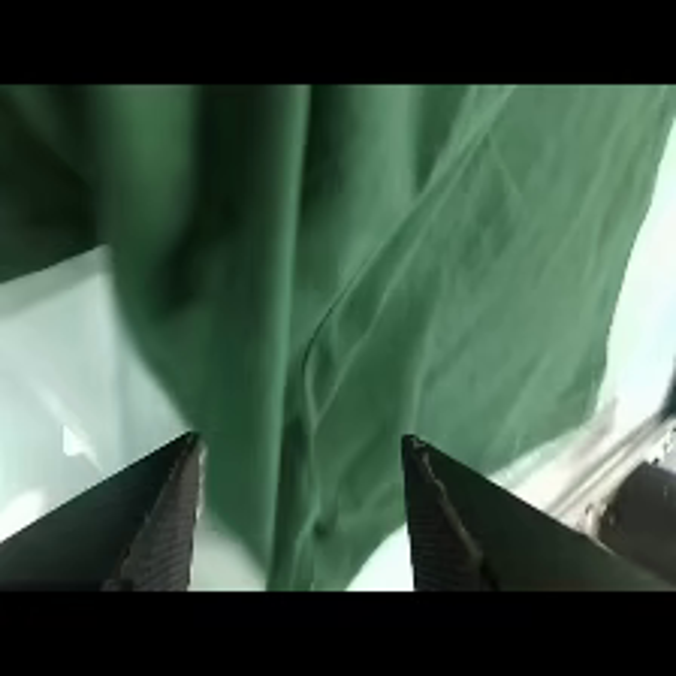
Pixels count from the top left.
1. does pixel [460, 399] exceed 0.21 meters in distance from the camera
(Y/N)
Y
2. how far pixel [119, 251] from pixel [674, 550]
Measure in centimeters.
55.5 centimeters
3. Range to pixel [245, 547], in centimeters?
28.9 centimeters
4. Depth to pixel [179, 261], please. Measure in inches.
8.4 inches
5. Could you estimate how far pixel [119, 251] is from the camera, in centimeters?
19.7 centimeters
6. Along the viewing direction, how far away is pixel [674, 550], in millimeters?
588 millimeters
